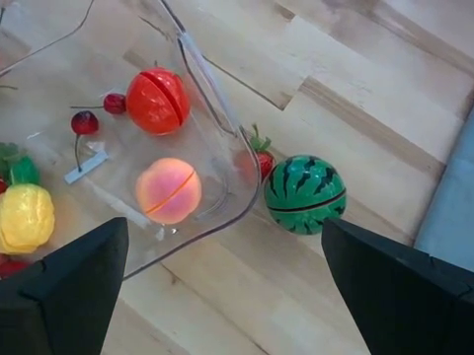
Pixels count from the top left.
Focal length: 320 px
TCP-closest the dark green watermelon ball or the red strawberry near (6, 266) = dark green watermelon ball
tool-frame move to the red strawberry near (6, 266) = left: 0.179 m, down: 0.113 m and forward: 0.132 m
